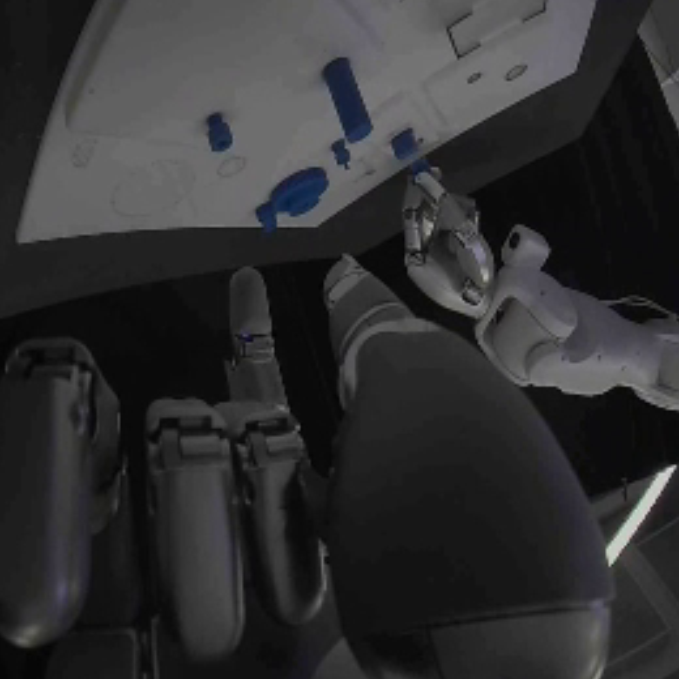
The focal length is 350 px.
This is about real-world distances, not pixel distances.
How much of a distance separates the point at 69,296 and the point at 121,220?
13.2 cm

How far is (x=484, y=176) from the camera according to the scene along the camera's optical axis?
0.650 meters

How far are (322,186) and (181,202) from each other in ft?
0.459

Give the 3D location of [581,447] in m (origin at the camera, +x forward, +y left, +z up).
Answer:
(1.157, -0.943, -0.324)

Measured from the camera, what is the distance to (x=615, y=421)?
1091mm

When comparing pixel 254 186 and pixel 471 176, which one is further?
pixel 471 176

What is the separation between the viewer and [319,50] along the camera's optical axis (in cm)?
16.2

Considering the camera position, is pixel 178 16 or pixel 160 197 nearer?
pixel 178 16

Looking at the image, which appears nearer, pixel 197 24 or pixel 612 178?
pixel 197 24

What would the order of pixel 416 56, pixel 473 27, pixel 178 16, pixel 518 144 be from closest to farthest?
pixel 178 16 < pixel 473 27 < pixel 416 56 < pixel 518 144

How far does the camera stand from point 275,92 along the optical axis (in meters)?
0.180

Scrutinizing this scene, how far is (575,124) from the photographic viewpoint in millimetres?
501

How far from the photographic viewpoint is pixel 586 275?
1.104 meters

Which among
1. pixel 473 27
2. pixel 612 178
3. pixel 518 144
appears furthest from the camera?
pixel 612 178

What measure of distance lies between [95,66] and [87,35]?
0.016m

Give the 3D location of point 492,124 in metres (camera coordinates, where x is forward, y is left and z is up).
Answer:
(0.394, -0.193, 0.220)

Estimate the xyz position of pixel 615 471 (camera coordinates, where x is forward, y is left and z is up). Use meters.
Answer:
(1.101, -1.091, -0.399)

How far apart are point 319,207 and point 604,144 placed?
1.232 m

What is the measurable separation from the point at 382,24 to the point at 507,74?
156mm

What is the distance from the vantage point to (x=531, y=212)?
3.684 feet

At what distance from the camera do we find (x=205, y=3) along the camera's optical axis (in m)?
0.107

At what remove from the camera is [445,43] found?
0.211 metres

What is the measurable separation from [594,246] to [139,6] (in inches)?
55.97
